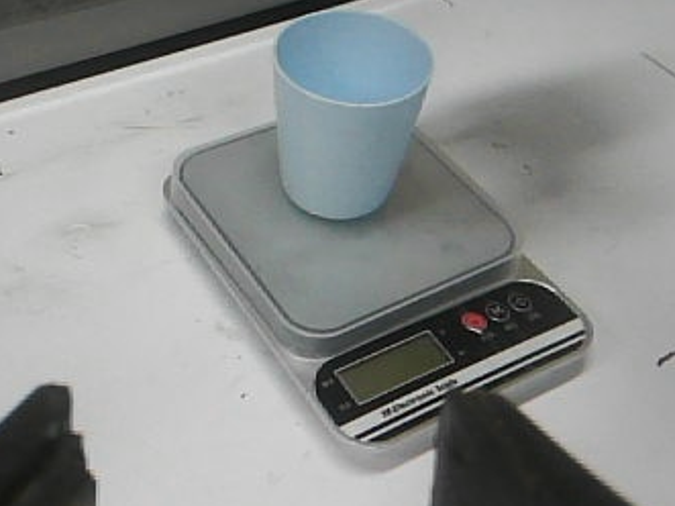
Camera distance of point (84, 3)?
Options: 0.590 meters | 0.338 meters | 1.030 meters | 0.194 meters
0.590 meters
Camera distance of point (221, 131)?
Options: 1.158 meters | 0.606 meters
0.606 meters
Camera distance of point (241, 70)?
Options: 1.074 meters | 0.654 meters
0.654 meters
Camera distance of point (541, 407)?
Options: 1.038 meters | 0.480 meters | 0.222 meters | 2.241 meters
0.480 meters
Camera distance of point (508, 258)?
Options: 0.322 meters | 1.225 meters | 0.502 meters | 0.784 meters
0.502 meters
